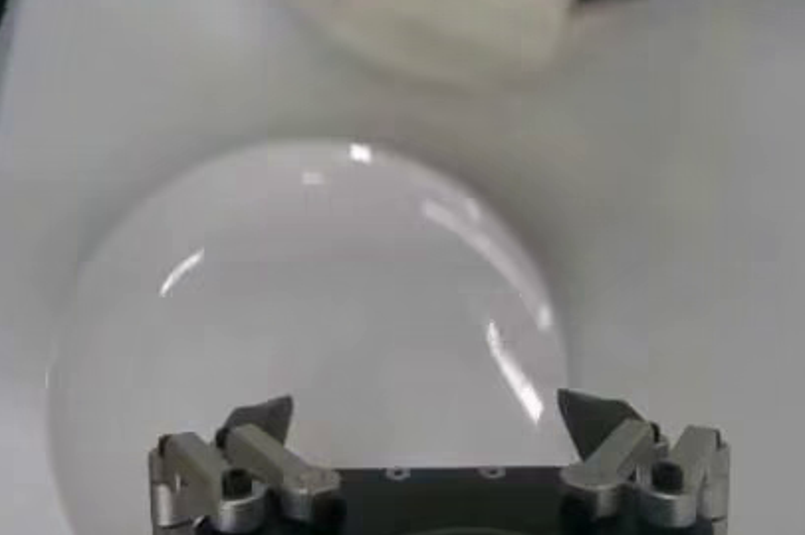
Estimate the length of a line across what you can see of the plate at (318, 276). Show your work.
Real size ≈ 30.2 cm
Opposite edges: (50, 437), (528, 260)
Size in pixels = √((528 - 50)² + (437 - 260)²) = 510 px
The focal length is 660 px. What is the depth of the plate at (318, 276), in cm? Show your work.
Depth = focal length × real size / size in pixels = 660 × 30.2 / 510 = 39.1 cm
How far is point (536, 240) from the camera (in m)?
0.440
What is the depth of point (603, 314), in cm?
44.4
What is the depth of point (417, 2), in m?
0.237
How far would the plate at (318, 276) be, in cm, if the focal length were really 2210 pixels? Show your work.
Depth = focal length × real size / size in pixels = 2210 × 30.2 / 510 = 130.9 cm
